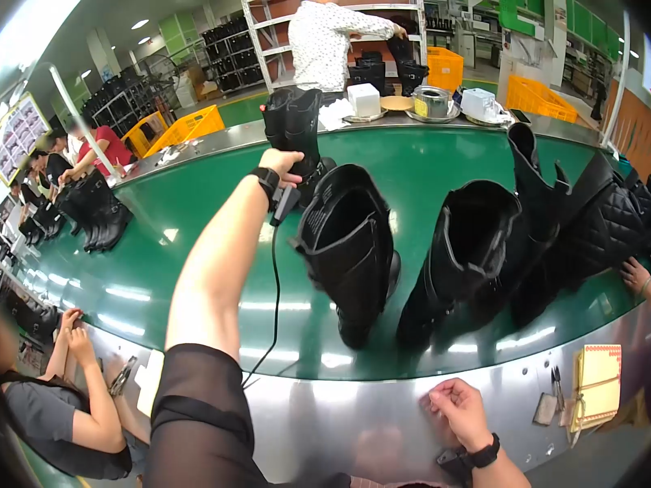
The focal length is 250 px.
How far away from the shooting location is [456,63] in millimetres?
1713

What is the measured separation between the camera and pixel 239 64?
3.695m

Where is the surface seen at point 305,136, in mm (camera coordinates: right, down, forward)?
(-43, -226, 487)

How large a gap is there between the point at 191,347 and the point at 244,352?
0.331m

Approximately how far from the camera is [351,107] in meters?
0.904

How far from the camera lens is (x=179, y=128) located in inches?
64.27

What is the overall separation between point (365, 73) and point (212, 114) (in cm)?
112.9

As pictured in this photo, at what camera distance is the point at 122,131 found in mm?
2423

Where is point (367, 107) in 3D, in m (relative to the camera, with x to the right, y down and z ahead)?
(0.162, -0.521, 0.845)

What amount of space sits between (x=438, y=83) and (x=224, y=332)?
2.782 meters

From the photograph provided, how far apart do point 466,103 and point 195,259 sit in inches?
42.82

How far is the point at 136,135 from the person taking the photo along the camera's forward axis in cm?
216.8

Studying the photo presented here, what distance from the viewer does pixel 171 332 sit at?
7.85 inches

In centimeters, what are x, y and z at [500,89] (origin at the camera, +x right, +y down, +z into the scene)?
(167.7, -146.3, 159.2)

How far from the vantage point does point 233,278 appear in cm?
26.6

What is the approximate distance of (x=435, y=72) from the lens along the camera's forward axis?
6.085ft
